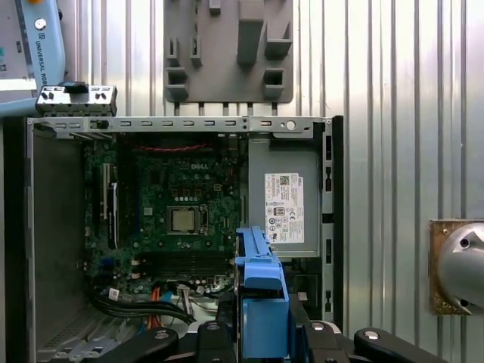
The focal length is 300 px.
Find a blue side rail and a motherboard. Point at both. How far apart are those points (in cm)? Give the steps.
Blue side rail: at (46, 43), depth: about 44.1 cm
Motherboard: at (163, 215), depth: about 46.9 cm
Difference across the image: about 31.0 cm
Depth difference = 46.9 - 44.1 = 2.8 cm
Distance = sqrt(difference across the image^2 + depth difference^2) = sqrt(31.0^2 + 2.8^2) = 31.1 cm
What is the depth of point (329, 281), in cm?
32.3
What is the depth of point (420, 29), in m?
0.49
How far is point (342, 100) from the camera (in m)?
0.49
